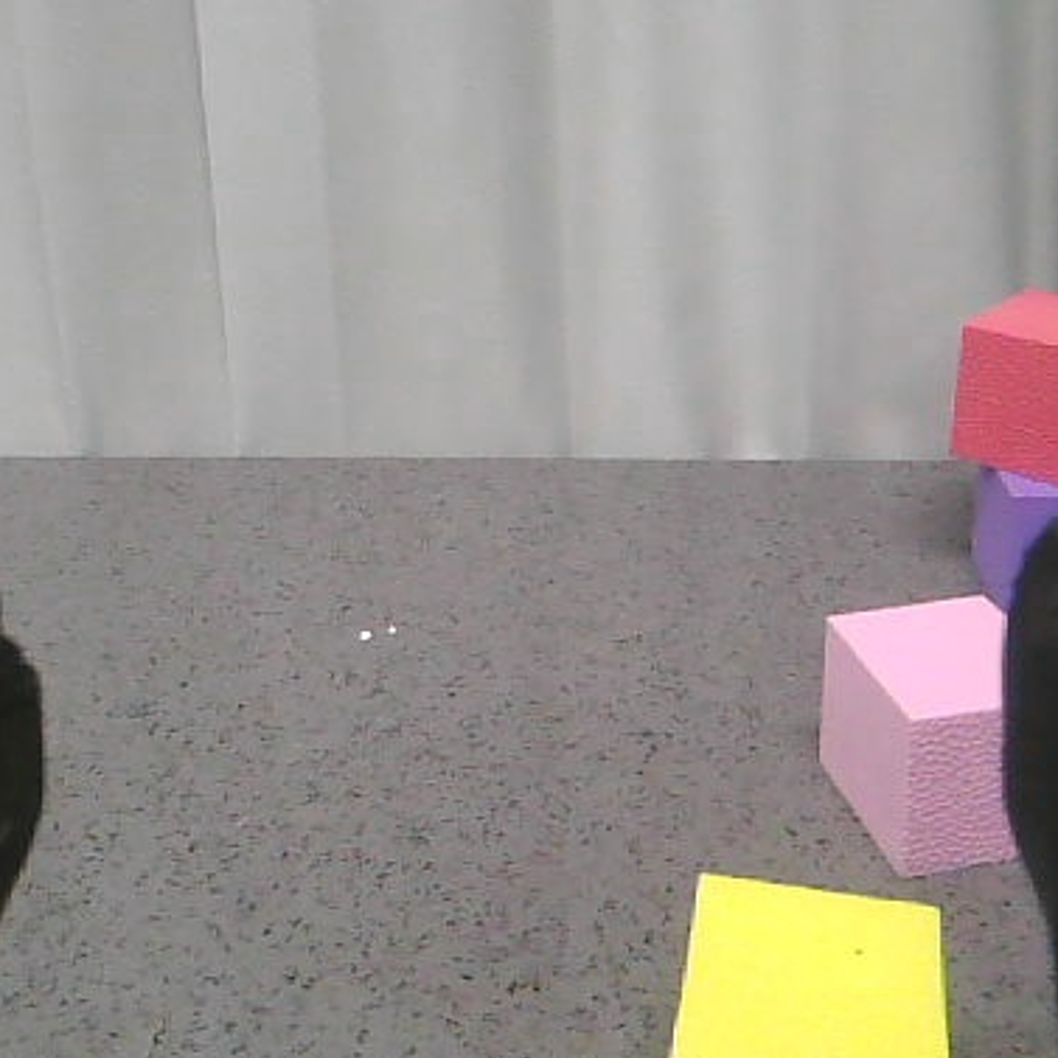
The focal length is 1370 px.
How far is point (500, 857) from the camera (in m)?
0.451
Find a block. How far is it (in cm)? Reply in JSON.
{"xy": [812, 1008], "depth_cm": 31.2}
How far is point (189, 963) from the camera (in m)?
0.412
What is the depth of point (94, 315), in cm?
73.3
